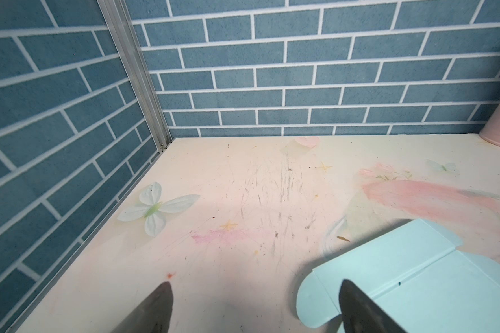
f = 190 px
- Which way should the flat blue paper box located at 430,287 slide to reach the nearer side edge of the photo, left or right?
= right
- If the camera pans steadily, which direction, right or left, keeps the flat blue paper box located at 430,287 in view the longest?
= right
